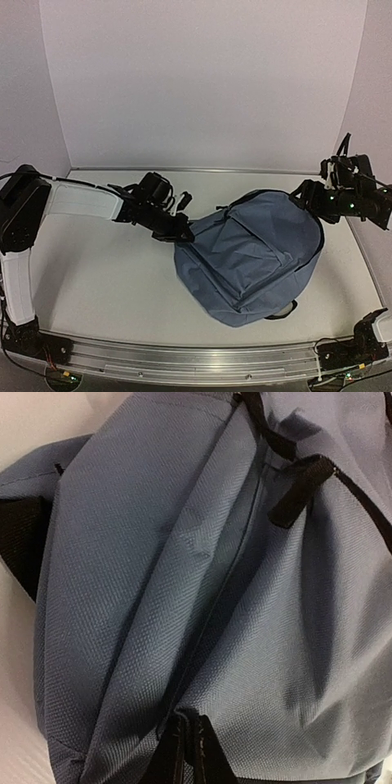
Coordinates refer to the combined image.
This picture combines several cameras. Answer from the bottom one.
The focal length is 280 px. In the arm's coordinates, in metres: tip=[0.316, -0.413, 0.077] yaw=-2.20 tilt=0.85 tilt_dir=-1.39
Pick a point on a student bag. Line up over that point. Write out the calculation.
Student bag: pixel (264, 604)
Spot straight below the gripper: (120, 686)
Offset right in the image ≈ 0.022 m
Offset up in the image ≈ 0.044 m
Image right, in the arm's axes = (cos(yaw), sin(yaw)) = (cos(-2.20), sin(-2.20)) = (-0.589, -0.808)
Image up, in the arm's axes = (-sin(yaw), cos(yaw)) = (0.808, -0.589)
Move = offset right × image right + offset up × image up = 0.022 × (-0.589, -0.808) + 0.044 × (0.808, -0.589) = (0.023, -0.044) m
Goal = tip + move = (0.316, -0.413) + (0.023, -0.044) = (0.339, -0.457) m
Length of the move = √(0.023² + (-0.044)²) = 0.050 m
Lined up to begin with (within 0.02 m)? 0.050 ≥ 0.02, so no
